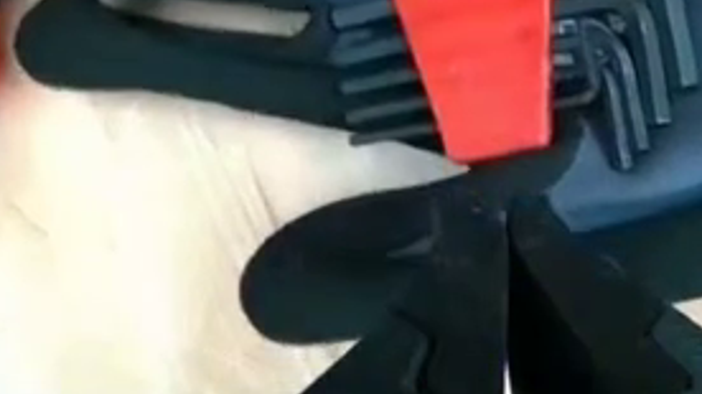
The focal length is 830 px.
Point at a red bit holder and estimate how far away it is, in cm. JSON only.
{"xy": [474, 6], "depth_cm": 13.7}
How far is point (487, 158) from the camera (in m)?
0.137
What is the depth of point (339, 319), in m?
0.145
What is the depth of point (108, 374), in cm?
18.3
